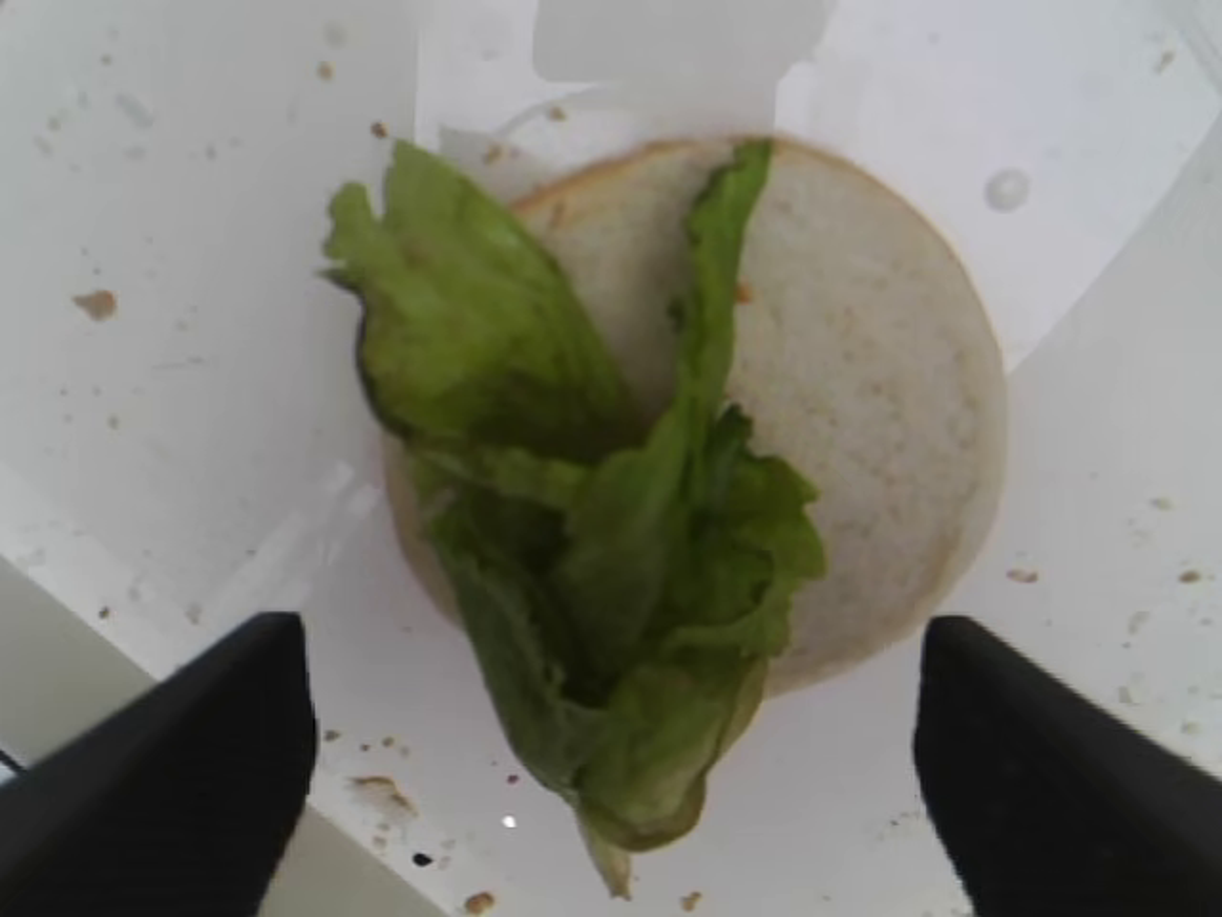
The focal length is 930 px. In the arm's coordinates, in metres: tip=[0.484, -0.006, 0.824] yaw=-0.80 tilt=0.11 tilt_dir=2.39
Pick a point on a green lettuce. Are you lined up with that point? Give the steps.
Green lettuce: pixel (575, 518)
Going straight down, the gripper lands at: (619, 661)
Gap right in the picture ≈ -0.006 m
Gap up in the picture ≈ 0.021 m
Picture right, in the arm's axes = (cos(yaw), sin(yaw)) = (cos(-0.80), sin(-0.80)) = (0.697, -0.717)
Picture up, in the arm's axes = (-sin(yaw), cos(yaw)) = (0.717, 0.697)
Move = gap right × picture right + gap up × picture up = -0.006 × (0.697, -0.717) + 0.021 × (0.717, 0.697) = (0.011, 0.019) m
Target = tip + move = (0.484, -0.006) + (0.011, 0.019) = (0.495, 0.013) m
Length of the move = √(0.011² + 0.019²) = 0.022 m
Lined up (within 0.02 m)? 0.022 ≥ 0.02, so no
